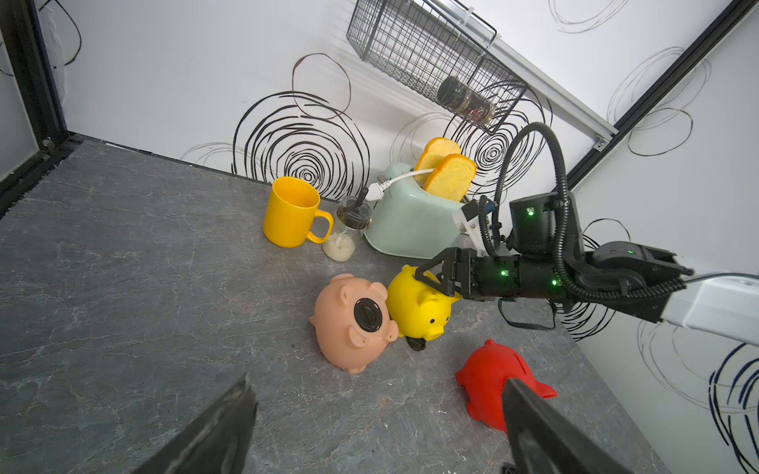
The yellow piggy bank at (417,305) closer than 20 cm to the fingertips? Answer: No
The pale pink piggy bank at (352,321) closer than 40 cm to the fingertips? Answer: Yes
The red piggy bank at (494,364) closer than 30 cm to the fingertips? Answer: No
